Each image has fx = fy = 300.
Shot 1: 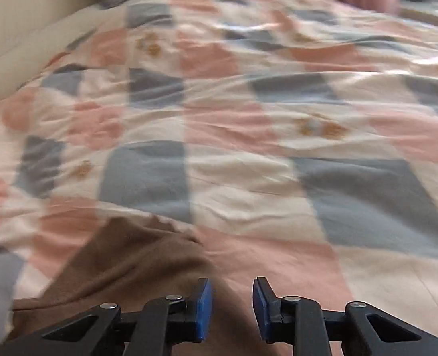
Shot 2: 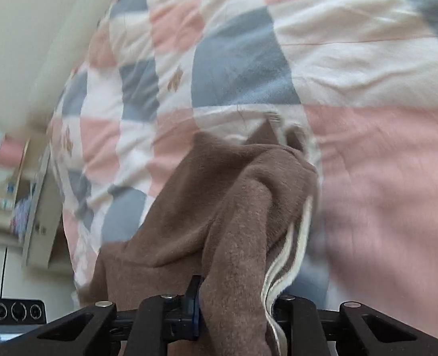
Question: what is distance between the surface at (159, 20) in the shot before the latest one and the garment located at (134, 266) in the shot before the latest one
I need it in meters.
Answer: 0.640

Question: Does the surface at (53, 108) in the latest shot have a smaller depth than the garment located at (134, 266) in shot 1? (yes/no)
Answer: No.

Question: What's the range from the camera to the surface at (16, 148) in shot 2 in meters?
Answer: 1.194

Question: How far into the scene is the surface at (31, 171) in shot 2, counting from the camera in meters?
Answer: 1.307

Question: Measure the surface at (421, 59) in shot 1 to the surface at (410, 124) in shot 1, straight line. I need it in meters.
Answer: 0.266

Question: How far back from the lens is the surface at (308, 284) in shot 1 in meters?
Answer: 0.226

